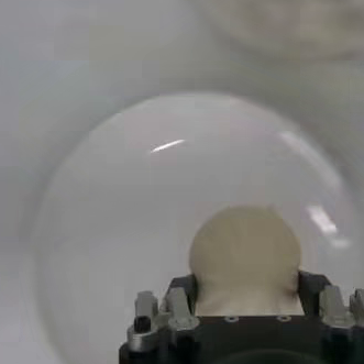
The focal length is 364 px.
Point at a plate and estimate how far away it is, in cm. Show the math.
Pixel: (109, 211)
Endpoints: (38, 288), (327, 159)
Size in the image = √((327 − 38)² + (288 − 159)²) = 316 px
Physical size ≈ 29.6 cm
Distance from the camera = focal length × physical size / size in the image = 364 × 29.6 / 316 = 34.1 cm
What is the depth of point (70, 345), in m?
0.328
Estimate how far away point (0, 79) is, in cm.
32.9
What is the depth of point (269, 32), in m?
0.379
